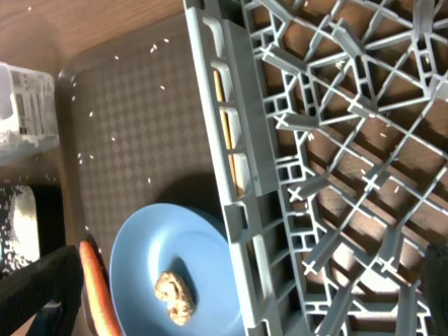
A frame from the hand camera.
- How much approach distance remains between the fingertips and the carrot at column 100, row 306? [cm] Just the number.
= 24.0
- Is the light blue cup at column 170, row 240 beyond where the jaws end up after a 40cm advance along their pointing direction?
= No
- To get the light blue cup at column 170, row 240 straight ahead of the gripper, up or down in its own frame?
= down
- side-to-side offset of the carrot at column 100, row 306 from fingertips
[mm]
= left by 208
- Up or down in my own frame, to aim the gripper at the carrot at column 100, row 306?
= down
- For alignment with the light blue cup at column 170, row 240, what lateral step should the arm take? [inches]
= left by 4.0
